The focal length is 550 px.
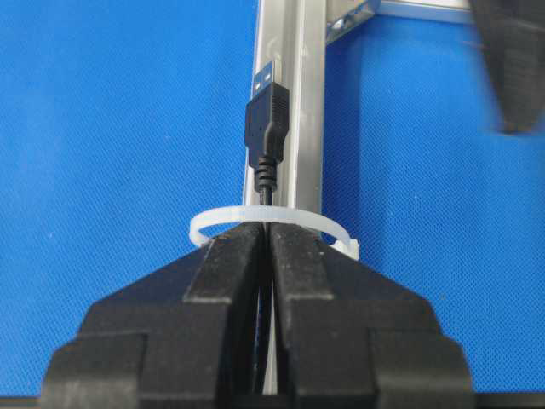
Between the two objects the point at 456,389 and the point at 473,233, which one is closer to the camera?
the point at 456,389

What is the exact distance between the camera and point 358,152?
0.254 meters

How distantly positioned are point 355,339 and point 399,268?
161mm

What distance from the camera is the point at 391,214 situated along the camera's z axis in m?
0.244

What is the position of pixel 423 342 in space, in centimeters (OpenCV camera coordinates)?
(2.2, 1.8, 7.9)

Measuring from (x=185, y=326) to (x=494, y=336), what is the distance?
7.19 inches

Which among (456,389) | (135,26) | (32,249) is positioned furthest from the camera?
(135,26)

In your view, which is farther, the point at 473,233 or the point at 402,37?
the point at 402,37

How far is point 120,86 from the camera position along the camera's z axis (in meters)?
0.258

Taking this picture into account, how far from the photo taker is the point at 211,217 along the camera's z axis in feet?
0.514

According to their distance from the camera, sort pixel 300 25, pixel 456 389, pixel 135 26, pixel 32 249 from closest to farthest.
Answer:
pixel 456 389, pixel 32 249, pixel 300 25, pixel 135 26

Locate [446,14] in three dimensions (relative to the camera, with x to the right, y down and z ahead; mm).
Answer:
(88, -98, 274)

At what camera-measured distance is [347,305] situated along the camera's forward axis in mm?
87

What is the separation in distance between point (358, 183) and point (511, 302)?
0.082m

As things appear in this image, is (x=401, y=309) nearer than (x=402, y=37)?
Yes

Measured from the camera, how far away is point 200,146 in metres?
0.249

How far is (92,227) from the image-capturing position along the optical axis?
0.231 m

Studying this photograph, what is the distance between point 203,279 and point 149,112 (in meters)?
0.169

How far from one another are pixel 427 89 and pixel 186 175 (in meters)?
0.125

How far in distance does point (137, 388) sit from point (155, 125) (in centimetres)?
19.5

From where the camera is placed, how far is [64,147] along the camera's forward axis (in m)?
0.244

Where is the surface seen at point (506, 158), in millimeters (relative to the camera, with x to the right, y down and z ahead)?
(112, -26, 260)

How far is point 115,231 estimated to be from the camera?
0.231 metres
